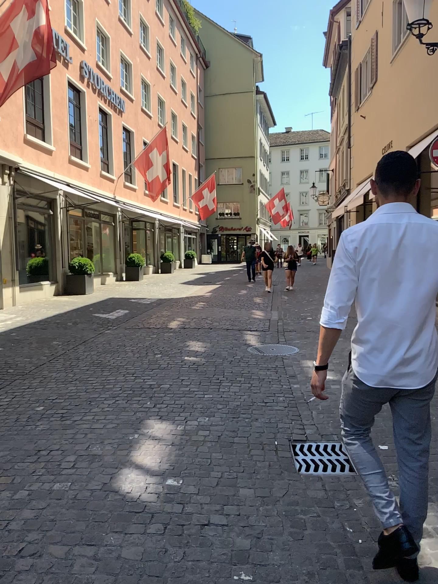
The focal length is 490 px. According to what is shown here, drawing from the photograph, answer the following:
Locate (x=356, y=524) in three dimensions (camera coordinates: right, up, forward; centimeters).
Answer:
(68, -117, 244)

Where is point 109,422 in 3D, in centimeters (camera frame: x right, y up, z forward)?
(-88, -105, 387)

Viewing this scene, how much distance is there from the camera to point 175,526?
239 centimetres

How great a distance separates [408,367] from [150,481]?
67.5 inches

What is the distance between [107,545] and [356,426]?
126cm

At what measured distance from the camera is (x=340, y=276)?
76.5 inches

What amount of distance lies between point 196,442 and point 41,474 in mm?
1041

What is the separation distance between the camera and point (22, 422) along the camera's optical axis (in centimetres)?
393

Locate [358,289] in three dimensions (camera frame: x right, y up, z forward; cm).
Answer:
(56, 0, 196)

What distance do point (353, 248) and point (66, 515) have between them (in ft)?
6.41

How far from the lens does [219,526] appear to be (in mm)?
2400

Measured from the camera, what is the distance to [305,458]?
324 centimetres

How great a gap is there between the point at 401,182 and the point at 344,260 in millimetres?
383

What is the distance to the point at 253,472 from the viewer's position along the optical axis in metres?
3.01

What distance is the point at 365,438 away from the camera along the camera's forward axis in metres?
2.08

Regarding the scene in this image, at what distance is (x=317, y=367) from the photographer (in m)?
2.10

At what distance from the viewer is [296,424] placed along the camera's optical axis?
12.7ft
